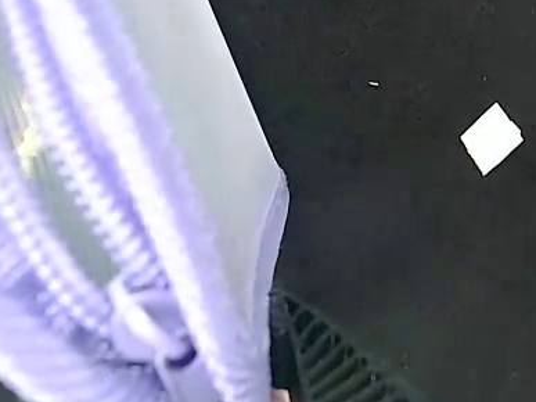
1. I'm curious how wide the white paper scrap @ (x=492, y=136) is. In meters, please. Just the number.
0.025
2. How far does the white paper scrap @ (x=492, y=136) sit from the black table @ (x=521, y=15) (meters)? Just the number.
0.052
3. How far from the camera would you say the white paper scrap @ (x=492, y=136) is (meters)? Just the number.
0.279
